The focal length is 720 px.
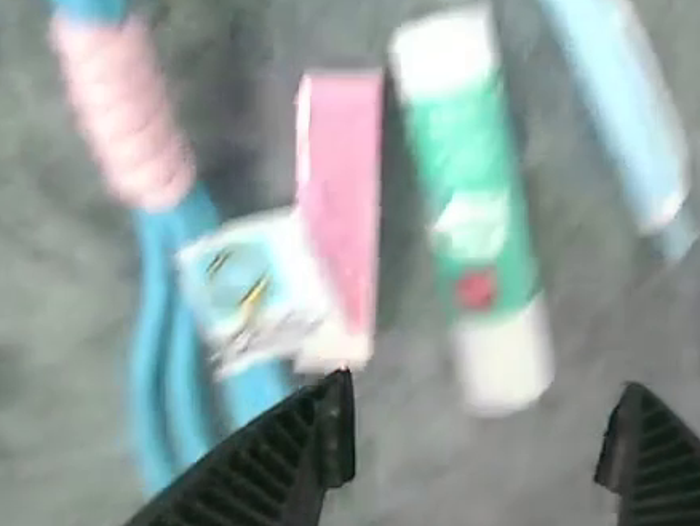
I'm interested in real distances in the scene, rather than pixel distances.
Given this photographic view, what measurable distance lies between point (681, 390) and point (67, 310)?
0.15m

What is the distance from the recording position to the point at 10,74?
15.3 cm

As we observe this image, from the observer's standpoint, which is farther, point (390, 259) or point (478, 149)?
point (390, 259)

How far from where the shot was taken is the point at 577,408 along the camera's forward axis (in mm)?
176

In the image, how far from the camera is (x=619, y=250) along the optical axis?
166 mm

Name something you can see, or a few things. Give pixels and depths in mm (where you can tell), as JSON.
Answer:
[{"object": "light blue pen", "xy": [601, 77], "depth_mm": 148}, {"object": "green-and-white glue stick", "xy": [473, 205], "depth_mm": 145}, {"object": "pink cord grip", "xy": [122, 109]}, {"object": "pink eraser", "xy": [341, 194], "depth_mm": 146}, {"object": "small tag", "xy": [243, 291], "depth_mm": 150}]

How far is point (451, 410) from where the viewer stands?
17.6 cm

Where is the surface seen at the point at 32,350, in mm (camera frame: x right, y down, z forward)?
(-70, 20, 169)

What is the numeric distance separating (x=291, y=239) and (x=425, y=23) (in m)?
0.05

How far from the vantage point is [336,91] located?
0.14m

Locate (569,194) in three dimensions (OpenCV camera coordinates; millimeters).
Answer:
(50, -16, 162)

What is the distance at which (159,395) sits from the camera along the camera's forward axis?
0.557 ft

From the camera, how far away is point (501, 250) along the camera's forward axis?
5.80 inches

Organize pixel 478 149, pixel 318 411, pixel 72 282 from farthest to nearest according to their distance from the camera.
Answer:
1. pixel 72 282
2. pixel 478 149
3. pixel 318 411

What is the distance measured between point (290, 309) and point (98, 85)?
0.06m

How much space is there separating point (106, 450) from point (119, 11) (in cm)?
10.1

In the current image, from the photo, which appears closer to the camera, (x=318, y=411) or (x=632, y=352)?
(x=318, y=411)

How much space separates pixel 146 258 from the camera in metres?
0.16
